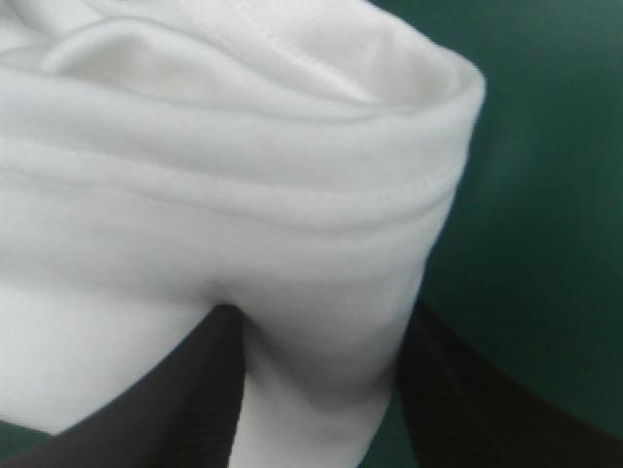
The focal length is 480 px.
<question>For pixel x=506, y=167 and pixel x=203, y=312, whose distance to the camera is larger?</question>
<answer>pixel x=203, y=312</answer>
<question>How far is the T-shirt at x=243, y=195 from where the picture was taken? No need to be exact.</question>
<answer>11 centimetres</answer>
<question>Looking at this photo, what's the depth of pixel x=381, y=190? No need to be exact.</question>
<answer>10 centimetres</answer>
